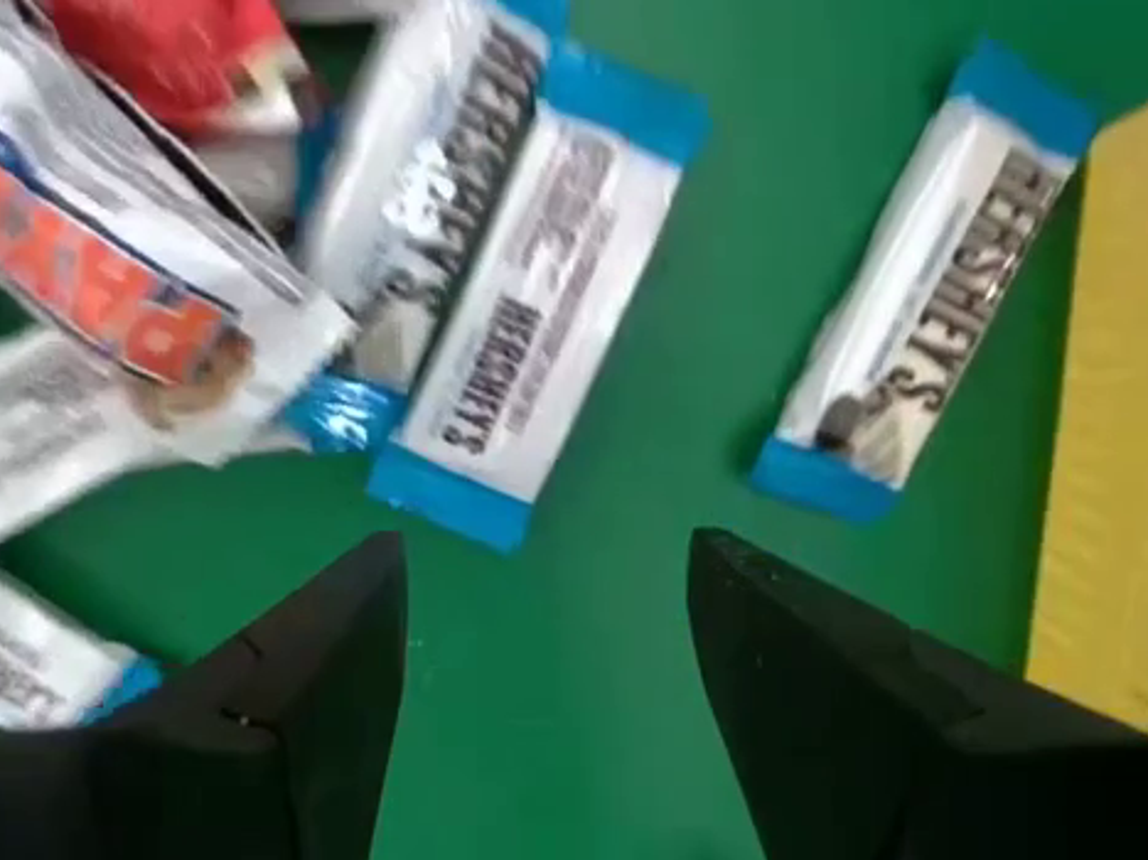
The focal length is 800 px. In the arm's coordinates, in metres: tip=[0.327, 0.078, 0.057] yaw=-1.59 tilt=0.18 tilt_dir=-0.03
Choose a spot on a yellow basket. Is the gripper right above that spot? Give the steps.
Yellow basket: pixel (1146, 647)
Where the gripper would land: (526, 486)
Offset right in the picture ≈ 0.109 m
Offset up in the picture ≈ -0.023 m
Picture right, in the arm's axes = (cos(yaw), sin(yaw)) = (cos(-1.59), sin(-1.59)) = (-0.019, -1.000)
Picture up, in the arm's axes = (-sin(yaw), cos(yaw)) = (1.000, -0.019)
Move = offset right × picture right + offset up × picture up = 0.109 × (-0.019, -1.000) + (-0.023) × (1.000, -0.019) = (-0.025, -0.109) m
Goal = tip + move = (0.327, 0.078) + (-0.025, -0.109) = (0.302, -0.031) m
Length of the move = √((-0.025)² + (-0.109)²) = 0.112 m
Lined up (within 0.02 m)? 0.112 ≥ 0.02, so no
